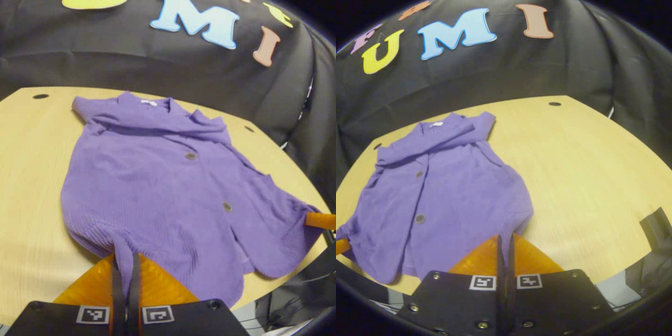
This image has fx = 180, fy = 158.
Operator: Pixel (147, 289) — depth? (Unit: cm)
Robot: 8.9
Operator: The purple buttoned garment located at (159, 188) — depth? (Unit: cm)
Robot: 28.0
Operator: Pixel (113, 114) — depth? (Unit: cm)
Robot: 36.9
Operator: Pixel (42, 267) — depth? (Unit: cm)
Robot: 13.0
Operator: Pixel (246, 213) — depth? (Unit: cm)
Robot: 29.7
